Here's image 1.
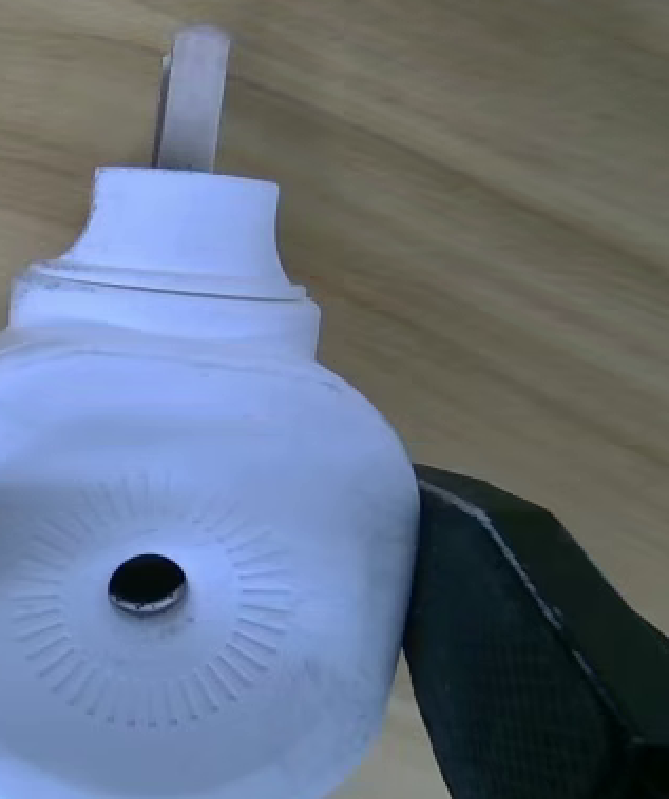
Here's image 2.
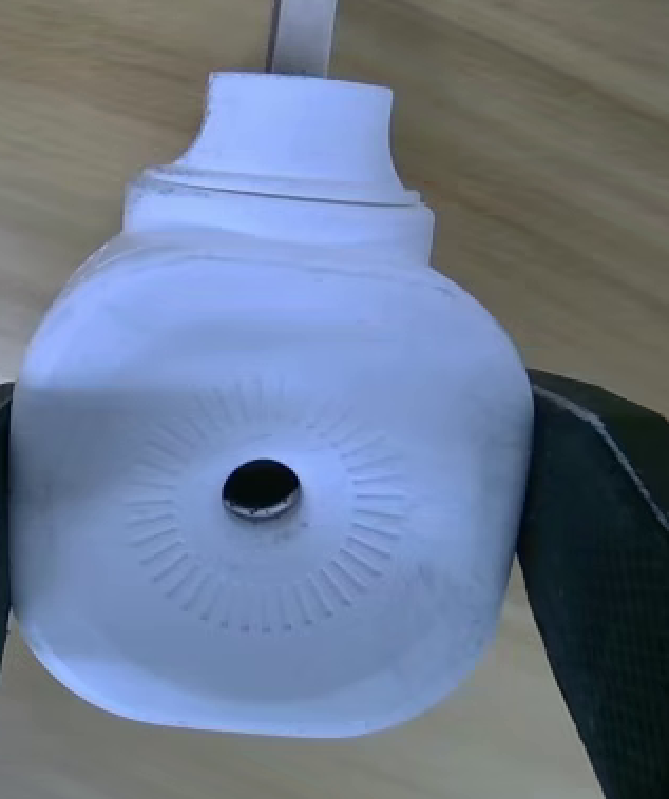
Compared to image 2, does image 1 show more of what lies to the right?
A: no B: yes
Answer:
B
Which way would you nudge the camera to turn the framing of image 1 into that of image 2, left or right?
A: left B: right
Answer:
A
